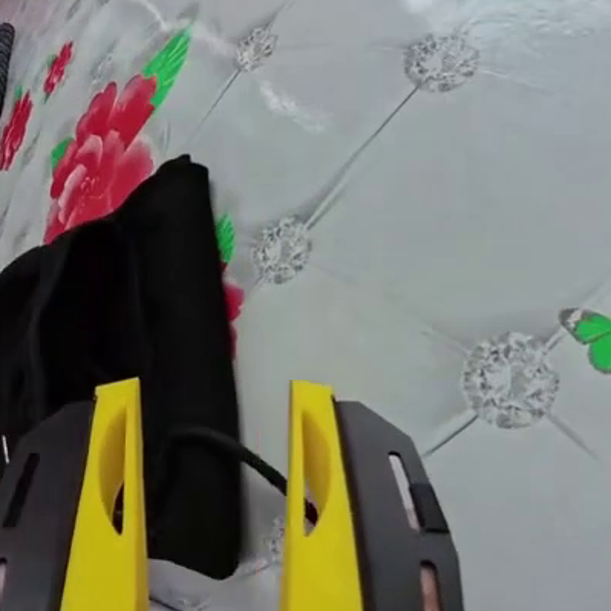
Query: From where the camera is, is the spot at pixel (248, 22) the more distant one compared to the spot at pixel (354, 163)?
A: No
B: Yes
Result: B
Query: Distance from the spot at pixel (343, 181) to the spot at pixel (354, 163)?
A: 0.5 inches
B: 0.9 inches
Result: A
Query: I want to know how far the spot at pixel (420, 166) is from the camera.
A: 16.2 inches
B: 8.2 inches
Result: B
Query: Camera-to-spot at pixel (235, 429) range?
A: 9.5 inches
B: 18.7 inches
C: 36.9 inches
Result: A
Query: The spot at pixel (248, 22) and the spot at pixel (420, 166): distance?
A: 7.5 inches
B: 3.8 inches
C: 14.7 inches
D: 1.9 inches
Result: A
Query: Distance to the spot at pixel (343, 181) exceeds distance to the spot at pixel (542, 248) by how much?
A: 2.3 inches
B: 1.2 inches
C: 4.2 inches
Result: A
